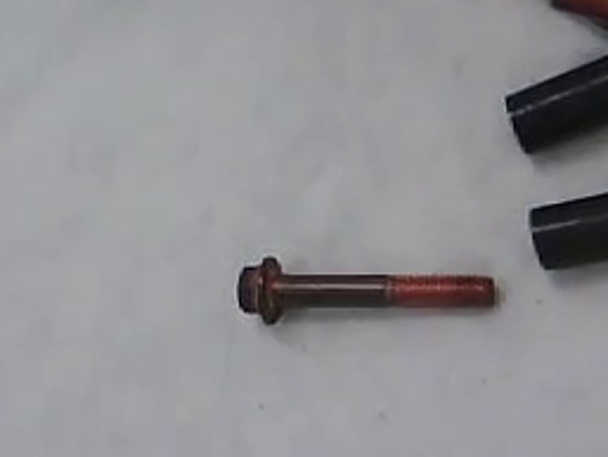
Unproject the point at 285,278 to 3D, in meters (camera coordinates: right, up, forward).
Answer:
(-0.006, -0.015, 0.351)

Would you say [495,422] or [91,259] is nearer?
[495,422]

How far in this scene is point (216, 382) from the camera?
0.360m

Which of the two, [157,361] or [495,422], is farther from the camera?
[157,361]

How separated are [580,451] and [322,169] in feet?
0.375

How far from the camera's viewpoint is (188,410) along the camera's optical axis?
36.1cm

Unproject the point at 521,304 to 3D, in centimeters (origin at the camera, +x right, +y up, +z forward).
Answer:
(6.1, -2.1, 33.4)

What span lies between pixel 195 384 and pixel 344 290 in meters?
0.059

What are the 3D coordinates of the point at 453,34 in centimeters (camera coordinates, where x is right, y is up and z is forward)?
(4.6, 6.0, 36.2)

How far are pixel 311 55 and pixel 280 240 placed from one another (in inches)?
2.44

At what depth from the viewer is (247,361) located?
35.8 centimetres

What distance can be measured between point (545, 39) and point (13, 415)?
0.209 metres

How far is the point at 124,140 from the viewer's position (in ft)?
1.297

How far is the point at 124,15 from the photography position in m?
0.408

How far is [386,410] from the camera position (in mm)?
339

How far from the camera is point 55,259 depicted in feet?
1.290

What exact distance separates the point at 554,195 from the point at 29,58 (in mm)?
197

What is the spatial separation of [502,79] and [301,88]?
6.5 cm

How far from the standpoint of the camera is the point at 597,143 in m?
0.337

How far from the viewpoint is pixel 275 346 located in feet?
1.170

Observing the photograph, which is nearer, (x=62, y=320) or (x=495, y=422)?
(x=495, y=422)
